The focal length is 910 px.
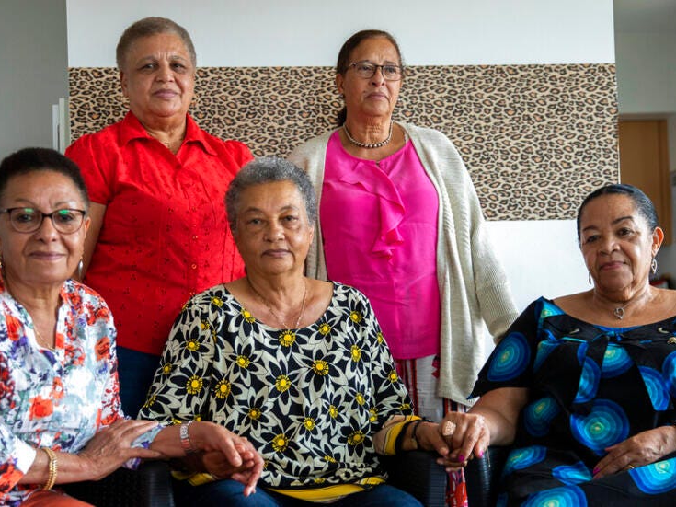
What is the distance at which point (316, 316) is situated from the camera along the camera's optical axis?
2.41 m

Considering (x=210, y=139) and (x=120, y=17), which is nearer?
(x=210, y=139)

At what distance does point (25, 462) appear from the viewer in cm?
187

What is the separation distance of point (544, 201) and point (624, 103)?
437 centimetres

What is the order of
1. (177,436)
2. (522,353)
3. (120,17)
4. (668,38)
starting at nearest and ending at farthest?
(177,436) → (522,353) → (120,17) → (668,38)

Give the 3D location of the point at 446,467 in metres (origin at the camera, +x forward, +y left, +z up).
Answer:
(2.15, -0.26, -0.51)

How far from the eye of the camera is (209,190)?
276cm

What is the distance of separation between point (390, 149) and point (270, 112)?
3.01 ft

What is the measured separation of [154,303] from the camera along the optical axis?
2609 millimetres

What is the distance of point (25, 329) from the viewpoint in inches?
78.2

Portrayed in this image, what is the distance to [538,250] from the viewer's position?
398 centimetres

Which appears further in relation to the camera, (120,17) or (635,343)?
(120,17)

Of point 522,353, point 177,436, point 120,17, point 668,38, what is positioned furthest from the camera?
point 668,38

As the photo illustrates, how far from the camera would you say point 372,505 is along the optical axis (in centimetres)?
212

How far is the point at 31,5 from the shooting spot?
273 inches

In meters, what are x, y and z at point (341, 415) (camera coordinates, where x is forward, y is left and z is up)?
(2.30, -0.01, -0.41)

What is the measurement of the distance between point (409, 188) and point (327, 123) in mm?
985

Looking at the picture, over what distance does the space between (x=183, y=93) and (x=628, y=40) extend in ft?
20.2

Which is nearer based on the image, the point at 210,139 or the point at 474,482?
the point at 474,482

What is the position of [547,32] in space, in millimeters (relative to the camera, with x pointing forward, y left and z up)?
(4037, -924, 973)

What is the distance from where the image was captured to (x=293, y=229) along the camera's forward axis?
2.42m

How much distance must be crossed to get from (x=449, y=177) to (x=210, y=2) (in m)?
1.48

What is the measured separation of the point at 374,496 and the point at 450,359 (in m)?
0.81
